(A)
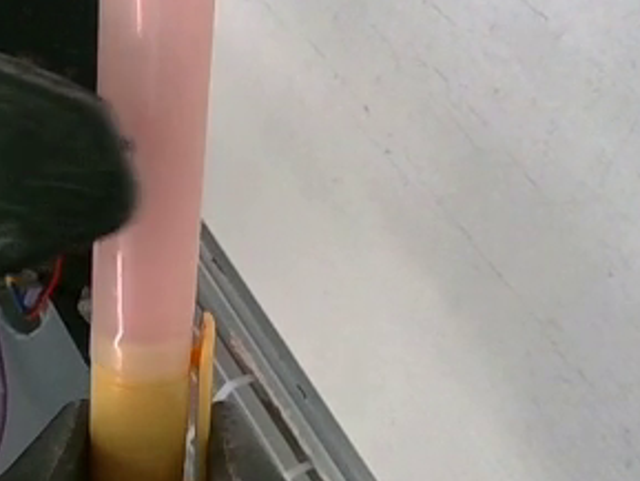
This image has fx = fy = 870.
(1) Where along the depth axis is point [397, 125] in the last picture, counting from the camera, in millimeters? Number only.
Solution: 298
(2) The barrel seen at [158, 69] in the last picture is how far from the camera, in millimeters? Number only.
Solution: 108
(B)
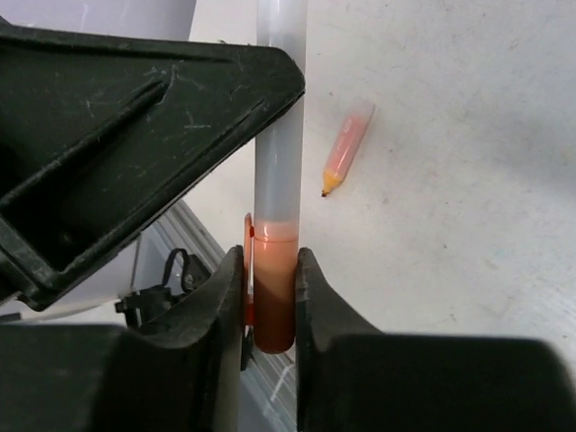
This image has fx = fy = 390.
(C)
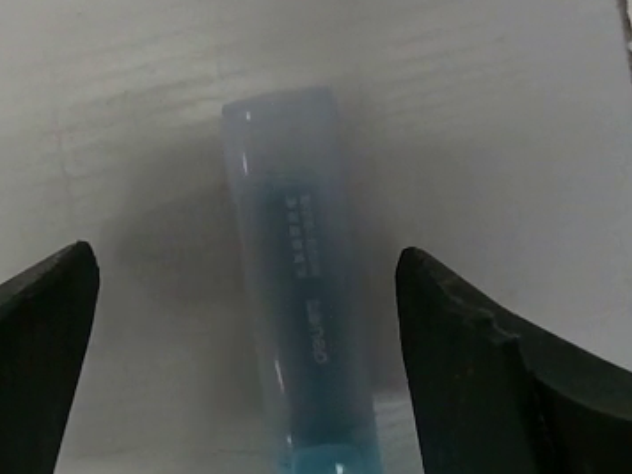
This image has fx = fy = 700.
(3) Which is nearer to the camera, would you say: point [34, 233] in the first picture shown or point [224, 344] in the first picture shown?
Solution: point [34, 233] in the first picture shown
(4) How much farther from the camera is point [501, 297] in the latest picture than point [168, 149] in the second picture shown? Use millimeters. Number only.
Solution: 61
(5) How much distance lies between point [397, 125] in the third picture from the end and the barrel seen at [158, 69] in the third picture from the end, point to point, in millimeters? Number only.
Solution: 196
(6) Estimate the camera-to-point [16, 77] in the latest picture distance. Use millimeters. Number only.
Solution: 145
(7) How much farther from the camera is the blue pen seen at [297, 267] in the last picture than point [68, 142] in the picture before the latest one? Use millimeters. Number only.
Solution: 49
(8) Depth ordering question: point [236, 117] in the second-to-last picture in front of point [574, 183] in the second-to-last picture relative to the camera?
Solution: yes
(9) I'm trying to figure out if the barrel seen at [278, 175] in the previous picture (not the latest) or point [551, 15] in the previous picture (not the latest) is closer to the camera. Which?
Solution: barrel seen at [278, 175] in the previous picture (not the latest)
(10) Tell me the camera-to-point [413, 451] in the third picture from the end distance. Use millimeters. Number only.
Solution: 309
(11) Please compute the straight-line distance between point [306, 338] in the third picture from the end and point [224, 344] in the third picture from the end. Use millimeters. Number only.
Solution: 55
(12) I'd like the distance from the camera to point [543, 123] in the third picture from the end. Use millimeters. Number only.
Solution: 262
